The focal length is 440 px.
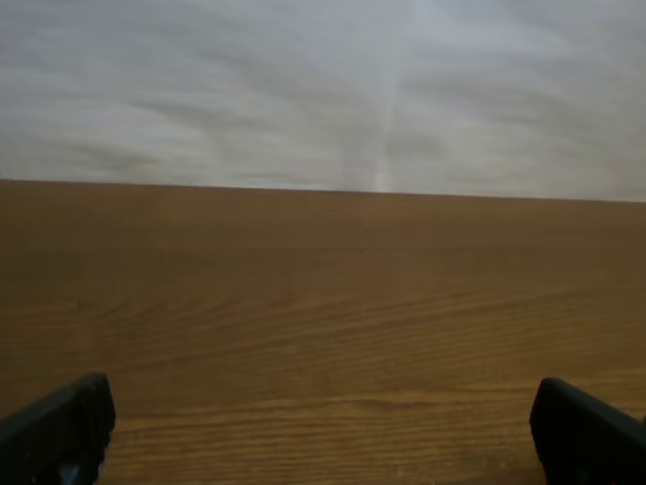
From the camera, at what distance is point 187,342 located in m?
0.350

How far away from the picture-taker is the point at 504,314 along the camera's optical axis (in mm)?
442

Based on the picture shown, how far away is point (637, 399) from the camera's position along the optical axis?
1.191 feet

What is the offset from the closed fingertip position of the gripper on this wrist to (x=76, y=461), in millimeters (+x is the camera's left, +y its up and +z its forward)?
(49, -8, -10)

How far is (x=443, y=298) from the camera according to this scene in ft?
1.491

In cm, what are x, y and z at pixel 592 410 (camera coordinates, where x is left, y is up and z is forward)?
(-4.8, -3.0, 7.7)

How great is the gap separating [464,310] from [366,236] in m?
0.160

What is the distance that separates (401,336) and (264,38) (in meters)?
0.394

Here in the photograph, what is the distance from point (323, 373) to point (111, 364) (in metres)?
0.160

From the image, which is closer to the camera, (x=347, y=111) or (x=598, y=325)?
(x=598, y=325)

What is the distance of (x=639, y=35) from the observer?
0.631m

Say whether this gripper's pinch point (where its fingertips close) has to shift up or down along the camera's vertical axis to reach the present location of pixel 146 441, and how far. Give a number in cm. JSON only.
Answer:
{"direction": "down", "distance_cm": 8.9}

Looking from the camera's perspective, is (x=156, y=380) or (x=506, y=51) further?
(x=506, y=51)

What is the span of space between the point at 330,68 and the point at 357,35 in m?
0.052

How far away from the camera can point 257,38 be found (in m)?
0.537

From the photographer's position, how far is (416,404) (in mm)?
327

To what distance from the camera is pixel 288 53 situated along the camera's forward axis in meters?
0.552

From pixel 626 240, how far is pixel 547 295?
265mm

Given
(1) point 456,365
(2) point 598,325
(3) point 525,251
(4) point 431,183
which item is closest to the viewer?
(1) point 456,365

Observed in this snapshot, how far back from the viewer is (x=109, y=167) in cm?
58.0

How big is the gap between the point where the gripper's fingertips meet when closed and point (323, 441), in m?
0.215

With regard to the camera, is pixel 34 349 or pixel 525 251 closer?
pixel 34 349

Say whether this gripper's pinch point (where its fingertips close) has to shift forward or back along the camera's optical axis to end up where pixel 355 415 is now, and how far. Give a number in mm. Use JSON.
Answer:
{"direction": "forward", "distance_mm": 214}

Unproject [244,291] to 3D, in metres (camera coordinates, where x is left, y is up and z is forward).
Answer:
(0.075, -0.047, 0.419)

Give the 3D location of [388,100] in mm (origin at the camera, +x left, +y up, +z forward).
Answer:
(-92, 199, 610)

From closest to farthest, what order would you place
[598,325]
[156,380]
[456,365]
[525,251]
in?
[156,380] → [456,365] → [598,325] → [525,251]

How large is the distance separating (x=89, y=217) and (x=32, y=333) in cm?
19.7
